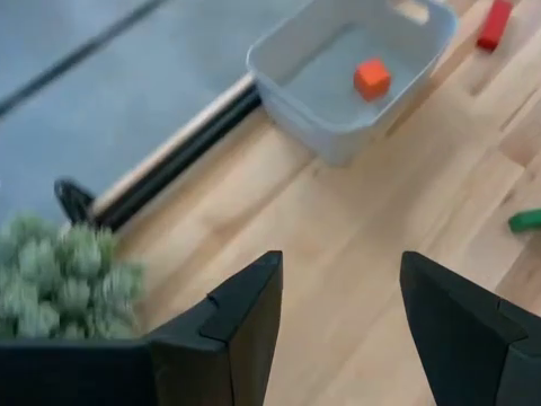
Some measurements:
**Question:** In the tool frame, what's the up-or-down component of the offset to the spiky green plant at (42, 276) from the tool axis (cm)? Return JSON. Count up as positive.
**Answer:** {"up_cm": -6.1}

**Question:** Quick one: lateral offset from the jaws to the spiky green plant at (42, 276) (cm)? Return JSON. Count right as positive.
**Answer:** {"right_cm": -17.7}

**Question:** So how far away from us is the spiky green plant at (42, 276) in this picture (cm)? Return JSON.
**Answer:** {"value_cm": 22.1}

